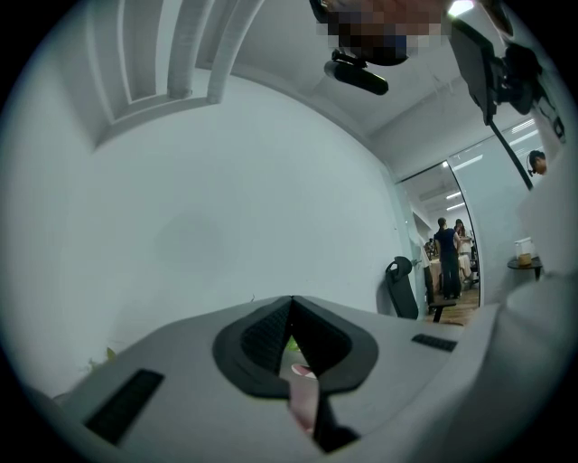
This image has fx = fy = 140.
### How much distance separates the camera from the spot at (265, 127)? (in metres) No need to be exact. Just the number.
0.64

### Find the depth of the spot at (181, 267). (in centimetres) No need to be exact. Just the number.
34

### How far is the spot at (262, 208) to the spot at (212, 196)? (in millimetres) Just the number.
188

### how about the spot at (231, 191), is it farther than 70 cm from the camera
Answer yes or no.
no

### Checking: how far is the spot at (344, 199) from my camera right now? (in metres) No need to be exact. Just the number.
0.85

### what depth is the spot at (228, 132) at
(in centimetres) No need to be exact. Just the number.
52

